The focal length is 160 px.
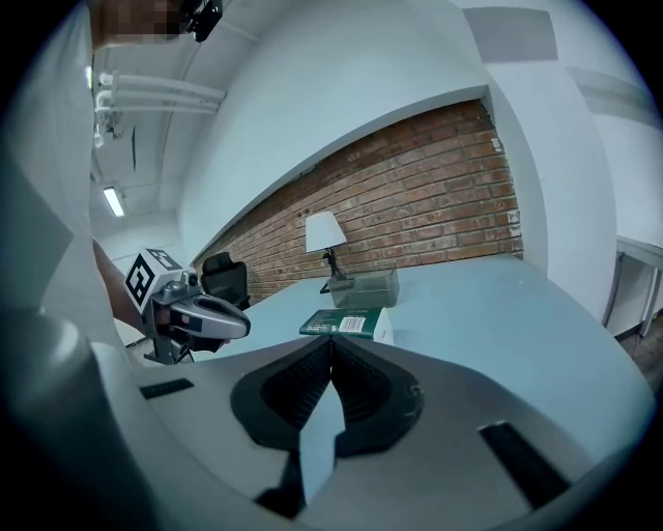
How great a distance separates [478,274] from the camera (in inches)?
16.24

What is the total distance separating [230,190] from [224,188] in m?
0.155

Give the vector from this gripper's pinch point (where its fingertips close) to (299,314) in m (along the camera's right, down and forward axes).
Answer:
(-0.109, 0.134, 0.437)

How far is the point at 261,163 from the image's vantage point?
899 millimetres

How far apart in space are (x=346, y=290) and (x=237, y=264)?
1.233 meters

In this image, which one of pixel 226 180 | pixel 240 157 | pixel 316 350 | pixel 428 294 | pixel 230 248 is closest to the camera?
pixel 316 350

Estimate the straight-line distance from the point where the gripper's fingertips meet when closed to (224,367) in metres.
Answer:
0.066

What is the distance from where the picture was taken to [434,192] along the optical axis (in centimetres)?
56.4

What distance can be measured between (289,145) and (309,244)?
22.85 inches

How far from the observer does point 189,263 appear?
10.169 feet

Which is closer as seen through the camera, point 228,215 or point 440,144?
point 440,144

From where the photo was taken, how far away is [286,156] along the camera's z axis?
77.5cm

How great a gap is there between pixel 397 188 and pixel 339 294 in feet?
1.766

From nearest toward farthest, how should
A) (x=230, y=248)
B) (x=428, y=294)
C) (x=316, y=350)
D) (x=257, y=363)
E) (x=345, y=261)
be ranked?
(x=257, y=363) < (x=316, y=350) < (x=428, y=294) < (x=345, y=261) < (x=230, y=248)

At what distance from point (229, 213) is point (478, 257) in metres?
1.825

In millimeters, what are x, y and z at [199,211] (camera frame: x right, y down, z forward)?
(-1943, -762, 1834)

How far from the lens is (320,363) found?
0.091m

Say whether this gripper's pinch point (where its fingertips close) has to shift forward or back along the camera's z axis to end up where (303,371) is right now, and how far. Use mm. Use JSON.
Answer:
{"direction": "back", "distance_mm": 32}

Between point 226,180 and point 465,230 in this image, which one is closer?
point 465,230

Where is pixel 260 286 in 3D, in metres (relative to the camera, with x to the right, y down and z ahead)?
(-0.736, 0.245, 1.523)

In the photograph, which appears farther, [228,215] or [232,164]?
[228,215]

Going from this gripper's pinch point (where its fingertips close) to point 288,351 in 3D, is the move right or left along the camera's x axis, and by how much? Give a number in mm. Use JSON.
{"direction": "left", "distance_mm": 18}

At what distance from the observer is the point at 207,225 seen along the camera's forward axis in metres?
1.721

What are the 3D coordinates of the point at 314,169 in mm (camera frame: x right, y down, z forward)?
(-103, -550, 841)

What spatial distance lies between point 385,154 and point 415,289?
0.612 meters

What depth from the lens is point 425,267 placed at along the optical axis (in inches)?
25.29

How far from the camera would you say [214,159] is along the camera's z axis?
1.280 meters
